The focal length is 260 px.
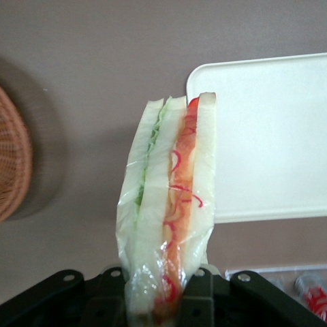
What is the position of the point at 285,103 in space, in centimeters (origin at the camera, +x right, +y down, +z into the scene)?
(19.1, -9.3, 39.9)

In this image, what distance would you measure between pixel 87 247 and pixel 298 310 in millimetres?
485

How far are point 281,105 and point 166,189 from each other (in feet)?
1.12

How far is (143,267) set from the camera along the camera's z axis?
111 millimetres

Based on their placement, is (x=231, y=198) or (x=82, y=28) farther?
(x=231, y=198)

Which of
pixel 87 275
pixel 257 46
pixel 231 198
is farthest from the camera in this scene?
pixel 87 275

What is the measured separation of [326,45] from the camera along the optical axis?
0.37 meters

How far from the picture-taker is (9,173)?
1.551 feet

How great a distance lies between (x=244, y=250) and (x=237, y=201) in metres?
0.10

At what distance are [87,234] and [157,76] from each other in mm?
316

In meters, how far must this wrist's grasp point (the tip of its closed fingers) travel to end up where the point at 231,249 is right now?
0.36

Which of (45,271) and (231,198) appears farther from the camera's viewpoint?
(45,271)

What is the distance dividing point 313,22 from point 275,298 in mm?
410

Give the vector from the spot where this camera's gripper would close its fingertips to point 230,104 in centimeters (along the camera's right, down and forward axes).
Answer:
(10.4, -14.7, 24.6)

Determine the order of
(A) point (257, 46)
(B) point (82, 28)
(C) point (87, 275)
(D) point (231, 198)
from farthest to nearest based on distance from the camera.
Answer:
(C) point (87, 275)
(D) point (231, 198)
(B) point (82, 28)
(A) point (257, 46)

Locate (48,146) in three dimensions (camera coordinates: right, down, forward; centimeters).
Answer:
(-19.4, -2.9, 46.7)

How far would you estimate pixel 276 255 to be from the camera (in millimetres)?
478

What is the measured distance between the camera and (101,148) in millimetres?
458

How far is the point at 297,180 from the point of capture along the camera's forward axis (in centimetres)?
43.1

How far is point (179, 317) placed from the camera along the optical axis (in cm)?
8.3

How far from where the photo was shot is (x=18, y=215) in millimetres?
514

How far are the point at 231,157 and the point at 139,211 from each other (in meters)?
0.33

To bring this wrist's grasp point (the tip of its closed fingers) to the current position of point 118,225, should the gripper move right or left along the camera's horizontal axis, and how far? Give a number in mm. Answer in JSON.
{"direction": "left", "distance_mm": 23}

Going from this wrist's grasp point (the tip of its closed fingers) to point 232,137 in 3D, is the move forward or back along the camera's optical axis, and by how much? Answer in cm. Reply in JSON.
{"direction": "forward", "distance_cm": 26.0}

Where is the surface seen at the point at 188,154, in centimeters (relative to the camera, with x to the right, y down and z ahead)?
(1.4, -0.5, 14.4)

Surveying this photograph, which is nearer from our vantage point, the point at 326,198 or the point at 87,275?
the point at 326,198

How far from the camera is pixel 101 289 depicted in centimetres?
10.6
